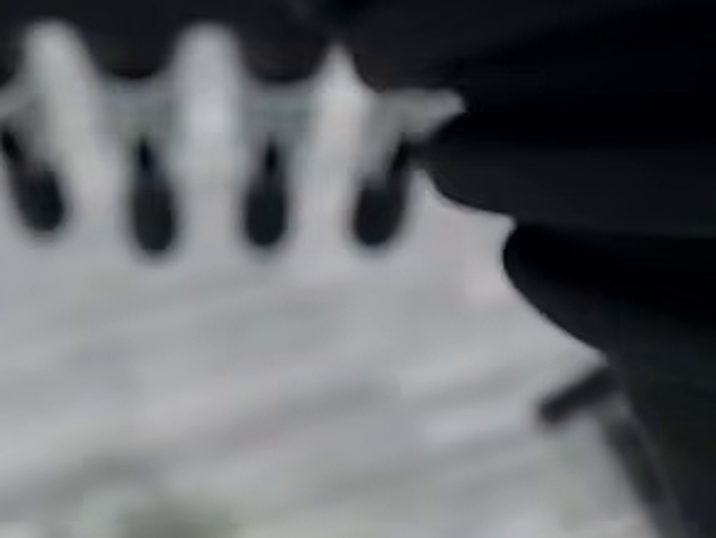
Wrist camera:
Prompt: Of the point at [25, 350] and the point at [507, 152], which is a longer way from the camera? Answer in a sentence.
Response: It would be the point at [25, 350].

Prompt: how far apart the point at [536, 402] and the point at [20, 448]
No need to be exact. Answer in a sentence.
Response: They're about 39 centimetres apart.

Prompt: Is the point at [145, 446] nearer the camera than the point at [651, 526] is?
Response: Yes.

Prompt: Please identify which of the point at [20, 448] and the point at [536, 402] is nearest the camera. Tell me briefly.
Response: the point at [20, 448]

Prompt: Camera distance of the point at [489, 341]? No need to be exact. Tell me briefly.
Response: Approximately 62 centimetres.

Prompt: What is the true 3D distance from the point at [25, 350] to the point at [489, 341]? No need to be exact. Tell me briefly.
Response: Roughly 35 centimetres.

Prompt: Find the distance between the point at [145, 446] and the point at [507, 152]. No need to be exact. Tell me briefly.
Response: Somewhere around 47 centimetres.

